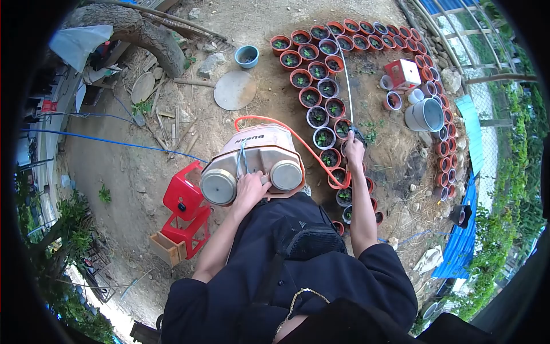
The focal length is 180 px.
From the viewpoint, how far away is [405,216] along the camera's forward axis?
1.566m

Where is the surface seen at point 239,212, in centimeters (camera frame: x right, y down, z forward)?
(-12.3, 9.7, 46.8)

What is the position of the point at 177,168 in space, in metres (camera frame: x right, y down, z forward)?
(-0.938, -0.071, 1.352)

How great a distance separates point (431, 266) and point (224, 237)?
3144mm

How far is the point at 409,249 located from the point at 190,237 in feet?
7.749

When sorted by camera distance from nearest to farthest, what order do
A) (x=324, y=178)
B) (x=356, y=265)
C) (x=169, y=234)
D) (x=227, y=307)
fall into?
(x=227, y=307) → (x=356, y=265) → (x=169, y=234) → (x=324, y=178)

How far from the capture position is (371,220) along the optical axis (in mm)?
479

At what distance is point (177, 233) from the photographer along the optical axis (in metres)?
1.037

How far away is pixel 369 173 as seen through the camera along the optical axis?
4.878 ft

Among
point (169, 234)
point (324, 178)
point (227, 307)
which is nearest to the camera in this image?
point (227, 307)

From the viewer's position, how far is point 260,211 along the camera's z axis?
1.792ft

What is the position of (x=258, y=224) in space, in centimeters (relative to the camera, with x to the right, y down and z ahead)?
(-7.3, 13.3, 47.3)

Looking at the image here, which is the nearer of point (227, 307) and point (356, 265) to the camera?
point (227, 307)

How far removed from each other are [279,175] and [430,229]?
7.481 feet

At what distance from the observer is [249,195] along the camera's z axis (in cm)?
49.8

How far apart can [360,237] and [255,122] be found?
1203 millimetres

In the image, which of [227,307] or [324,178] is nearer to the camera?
[227,307]

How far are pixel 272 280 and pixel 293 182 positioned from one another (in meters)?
0.384

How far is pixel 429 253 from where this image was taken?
5.632 feet

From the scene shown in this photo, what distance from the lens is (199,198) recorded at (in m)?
1.026

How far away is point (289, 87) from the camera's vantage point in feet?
4.330

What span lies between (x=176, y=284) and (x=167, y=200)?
885 millimetres

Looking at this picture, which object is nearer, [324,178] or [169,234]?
[169,234]
